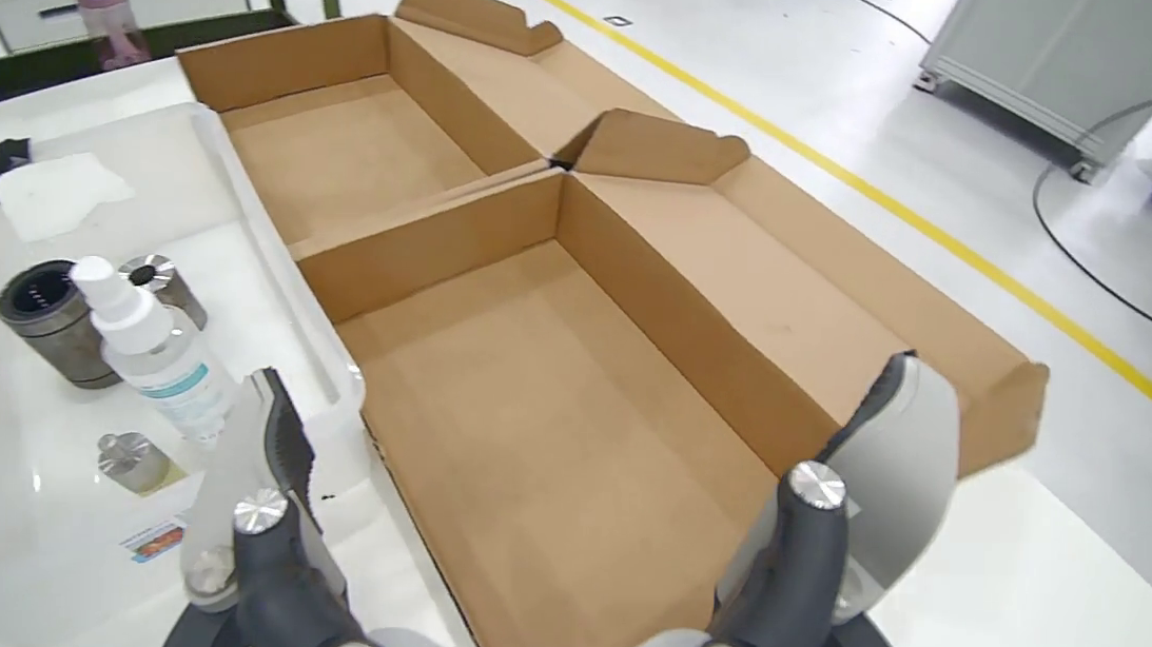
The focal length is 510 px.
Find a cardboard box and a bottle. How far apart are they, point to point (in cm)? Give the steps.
Cardboard box: pixel (600, 363), depth ≈ 37.8 cm
Bottle: pixel (154, 347), depth ≈ 23.4 cm
Offset in the image plane ≈ 22.2 cm
Depth offset = 37.8 - 23.4 = 14.4 cm
Distance = √(offset in the image plane² + depth offset²) = √(22.2² + 14.4²) = 26.5 cm
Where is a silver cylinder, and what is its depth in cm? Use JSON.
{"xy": [150, 270], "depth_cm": 32.9}
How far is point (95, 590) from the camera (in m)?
0.232
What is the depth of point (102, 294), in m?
0.212
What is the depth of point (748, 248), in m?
0.440
